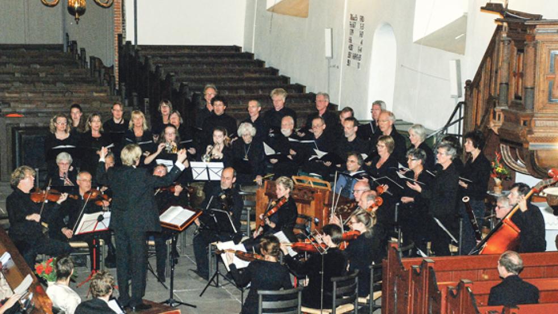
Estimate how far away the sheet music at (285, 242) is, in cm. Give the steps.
Edge pixels: (278, 231), (293, 256)
Actual span ≈ 27.0 cm
Apparent span = √((293 − 278)² + (256 − 231)²) = 29 px
Focal length ≈ 900 px
Distance = focal length × actual span / apparent span = 900 × 27.0 / 29 = 837.9 cm
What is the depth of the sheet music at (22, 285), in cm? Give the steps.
Edge pixels: (31, 275), (14, 293)
Actual span ≈ 18.5 cm
Apparent span = √((31 − 14)² + (293 − 275)²) = 25 px
Distance = focal length × actual span / apparent span = 900 × 18.5 / 25 = 666.0 cm
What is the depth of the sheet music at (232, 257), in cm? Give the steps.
Edge pixels: (227, 241), (239, 268)
Actual span ≈ 27.2 cm
Apparent span = √((239 − 227)² + (268 − 241)²) = 30 px
Distance = focal length × actual span / apparent span = 900 × 27.2 / 30 = 816.0 cm
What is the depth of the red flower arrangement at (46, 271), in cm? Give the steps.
Edge pixels: (50, 257), (50, 281)
Actual span ≈ 20.3 cm
Apparent span = 281 − 257 = 24 px
Distance = focal length × actual span / apparent span = 900 × 20.3 / 24 = 761.2 cm
